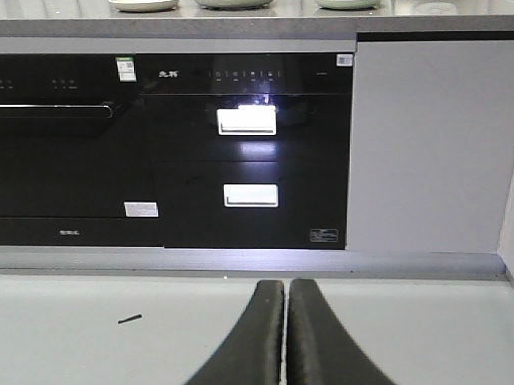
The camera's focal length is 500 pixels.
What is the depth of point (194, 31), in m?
1.288
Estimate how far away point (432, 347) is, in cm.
134.6
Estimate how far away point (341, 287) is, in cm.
158.1
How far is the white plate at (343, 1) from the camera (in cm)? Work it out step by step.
True span ≈ 17.7 cm
Edges: (314, 1), (380, 1)
Span in pixels = 380 − 314 = 66 px
Distance = focal length × true span / span in pixels = 500 × 17.7 / 66 = 134.1 cm
